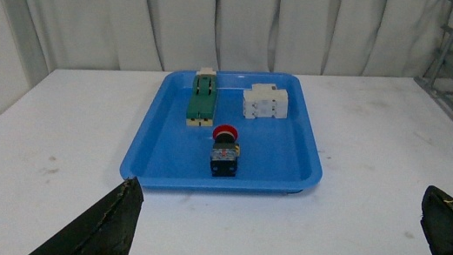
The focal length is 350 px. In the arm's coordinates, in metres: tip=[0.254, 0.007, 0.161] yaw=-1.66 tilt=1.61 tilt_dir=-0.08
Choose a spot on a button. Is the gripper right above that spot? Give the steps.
Button: at (224, 150)
Spot straight below the gripper: below the picture
Gap right in the picture ~ -0.031 m
Gap up in the picture ~ 0.315 m
Picture right, in the arm's axes = (cos(yaw), sin(yaw)) = (cos(-1.66), sin(-1.66)) = (-0.089, -0.996)
Picture up, in the arm's axes = (-sin(yaw), cos(yaw)) = (0.996, -0.089)
Move = gap right * picture right + gap up * picture up = -0.031 * (-0.089, -0.996) + 0.315 * (0.996, -0.089) = (0.316, 0.003) m
Goal = tip + move = (0.254, 0.007) + (0.316, 0.003) = (0.570, 0.010) m
Length of the move = sqrt(0.316**2 + 0.003**2) = 0.316 m
Lined up (within 0.02 m)? 0.316 >= 0.02, so no
